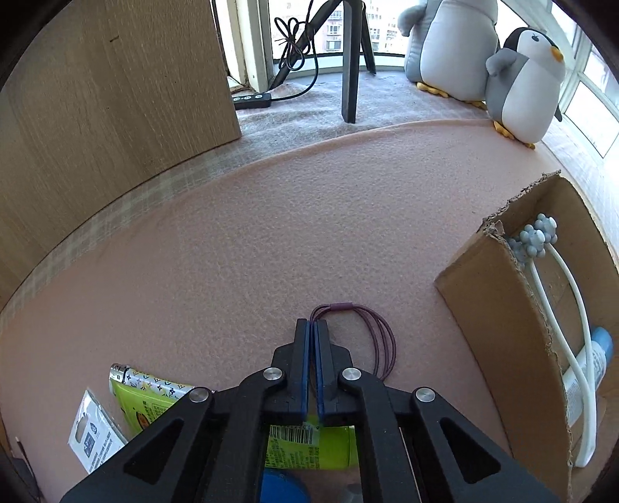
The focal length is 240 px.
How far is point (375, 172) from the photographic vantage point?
177mm

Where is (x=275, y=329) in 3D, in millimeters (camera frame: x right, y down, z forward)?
(-19, 36, 127)

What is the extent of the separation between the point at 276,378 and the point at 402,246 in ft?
0.378

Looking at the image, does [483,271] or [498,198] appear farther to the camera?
[498,198]

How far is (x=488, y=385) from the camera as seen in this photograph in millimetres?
103

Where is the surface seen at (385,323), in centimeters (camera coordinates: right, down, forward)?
(4.3, 3.4, 12.7)

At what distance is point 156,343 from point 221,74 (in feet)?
0.707

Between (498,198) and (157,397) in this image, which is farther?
(498,198)

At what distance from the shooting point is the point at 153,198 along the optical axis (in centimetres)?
17.4

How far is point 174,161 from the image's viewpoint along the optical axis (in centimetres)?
18.7

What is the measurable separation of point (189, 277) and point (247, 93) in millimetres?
260

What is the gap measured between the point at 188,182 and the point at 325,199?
121 mm

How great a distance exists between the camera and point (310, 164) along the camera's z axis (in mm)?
181

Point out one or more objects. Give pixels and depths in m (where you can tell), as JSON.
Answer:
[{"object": "green tube", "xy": [155, 399], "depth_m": 0.087}, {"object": "purple hair ties", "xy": [381, 337]}, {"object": "printed sachet", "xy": [95, 435]}, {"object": "pink felt mat", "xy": [271, 240], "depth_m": 0.151}]

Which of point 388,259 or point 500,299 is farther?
point 388,259

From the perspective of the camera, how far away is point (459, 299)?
115 mm

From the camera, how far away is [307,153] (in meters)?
0.187

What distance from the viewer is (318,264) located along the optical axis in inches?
5.65
